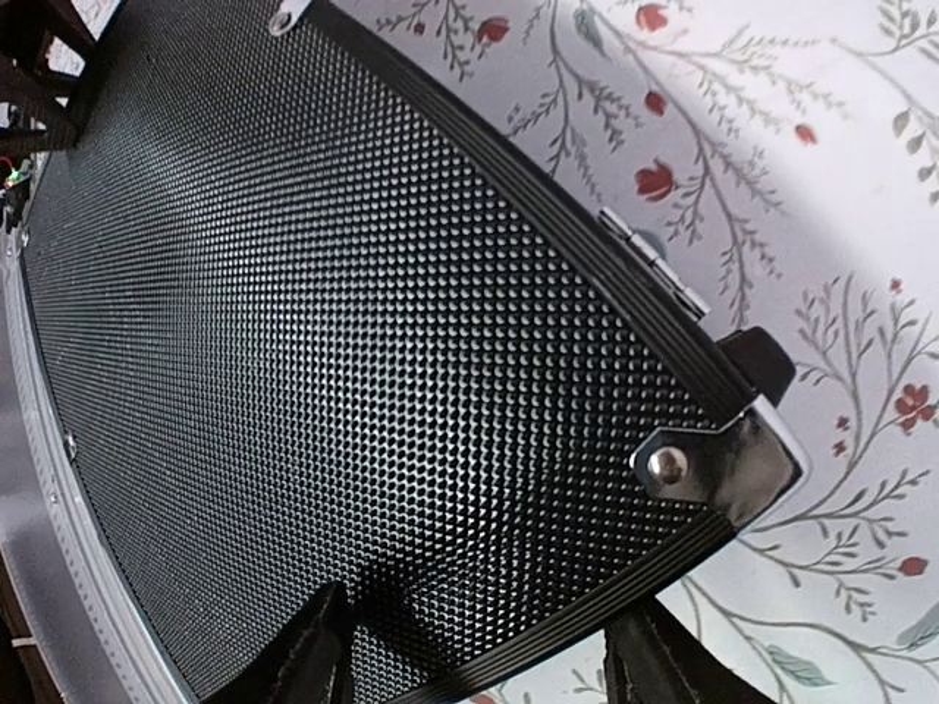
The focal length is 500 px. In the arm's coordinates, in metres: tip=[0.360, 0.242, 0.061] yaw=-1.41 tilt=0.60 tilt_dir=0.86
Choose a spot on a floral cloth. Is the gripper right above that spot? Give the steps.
Floral cloth: pixel (760, 132)
Where the gripper would land: (478, 604)
Gap right in the image ≈ 0.066 m
Gap up in the image ≈ 0.110 m
Image right, in the arm's axes = (cos(yaw), sin(yaw)) = (cos(-1.41), sin(-1.41)) = (0.160, -0.987)
Image up, in the arm's axes = (-sin(yaw), cos(yaw)) = (0.987, 0.160)
Move = gap right × image right + gap up × image up = 0.066 × (0.160, -0.987) + 0.110 × (0.987, 0.160) = (0.119, -0.048) m
Target = tip + move = (0.360, 0.242) + (0.119, -0.048) = (0.479, 0.194) m
Length of the move = √(0.119² + (-0.048)²) = 0.128 m
Lined up (within 0.02 m)? 0.128 ≥ 0.02, so no
